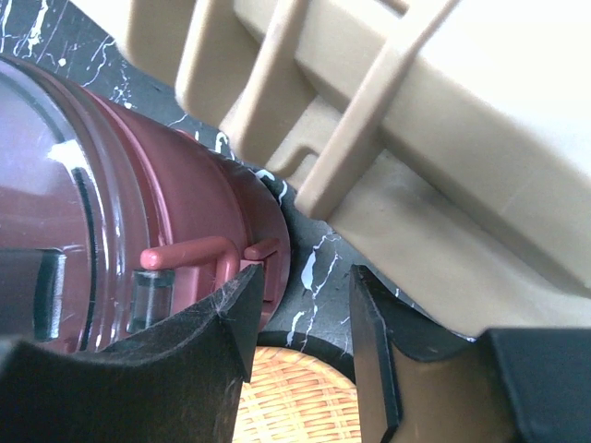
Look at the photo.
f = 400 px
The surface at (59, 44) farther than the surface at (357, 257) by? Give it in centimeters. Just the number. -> 7.6
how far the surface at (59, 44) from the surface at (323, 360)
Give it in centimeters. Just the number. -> 33.6
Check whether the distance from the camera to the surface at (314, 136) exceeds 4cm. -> Yes
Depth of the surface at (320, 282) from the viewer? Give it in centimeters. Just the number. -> 28.0
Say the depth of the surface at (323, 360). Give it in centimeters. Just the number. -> 27.7
